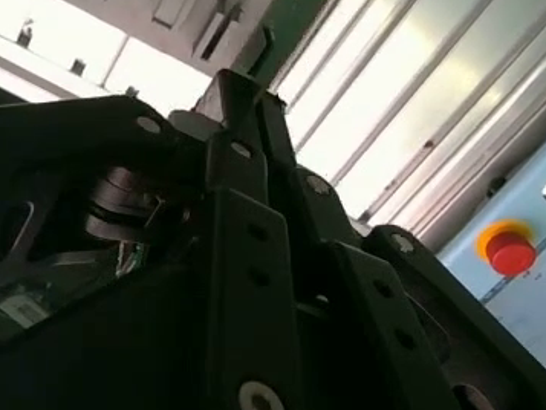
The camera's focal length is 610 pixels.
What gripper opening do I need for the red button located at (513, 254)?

2.9 centimeters.

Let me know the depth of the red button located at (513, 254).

39.5 centimeters.

